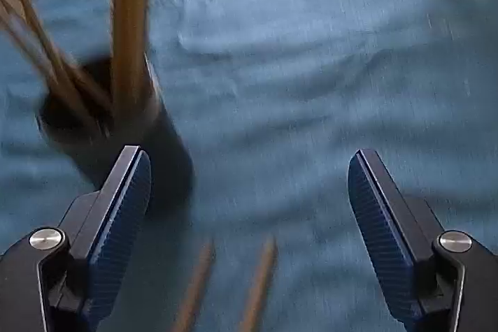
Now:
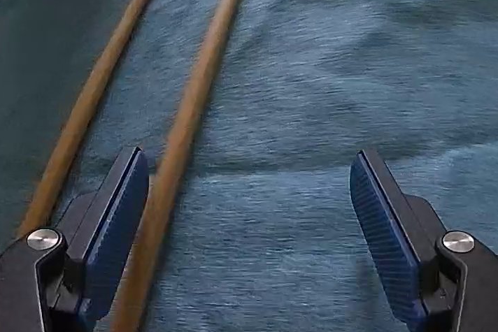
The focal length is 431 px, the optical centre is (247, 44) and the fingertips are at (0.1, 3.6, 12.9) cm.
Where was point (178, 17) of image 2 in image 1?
[227, 296]
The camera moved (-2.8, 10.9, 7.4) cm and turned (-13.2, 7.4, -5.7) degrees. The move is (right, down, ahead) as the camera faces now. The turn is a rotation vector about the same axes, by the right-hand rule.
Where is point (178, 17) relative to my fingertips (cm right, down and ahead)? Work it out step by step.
Same point in image 1: (227, 296)
Lens distortion: too large to triangulate
Depth ≈ 18.2 cm
Right of the camera = (x - centre x) * depth / focal length = (178 - 247) * 18.2 / 431 = -2.9 cm
Down from the camera = (y - centre y) * depth / focal length = (17 - 44) * 18.2 / 431 = -1.1 cm
From the fingertips = (right, down, depth) - fingertips = (-2.9, -1.1, 18.2) - (0.1, 3.6, 12.9) = (-3.0, -4.7, 5.3) cm
Between the fingers? no
